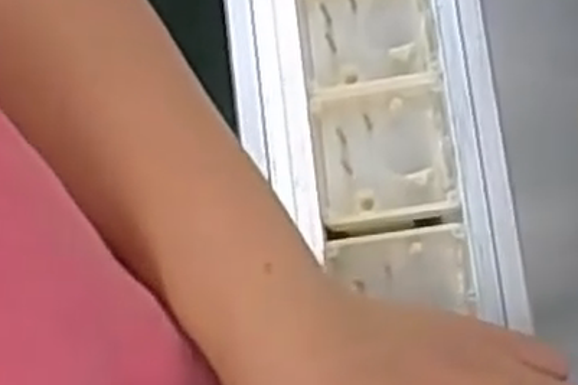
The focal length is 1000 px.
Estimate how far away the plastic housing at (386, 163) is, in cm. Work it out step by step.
Edge pixels: (371, 82), (394, 226)
Real size ≈ 5.5 cm
Size in the image = √((394 - 371)² + (226 - 82)²) = 146 px
Depth = focal length · real size / size in the image = 1000 · 5.5 / 146 = 37.7 cm
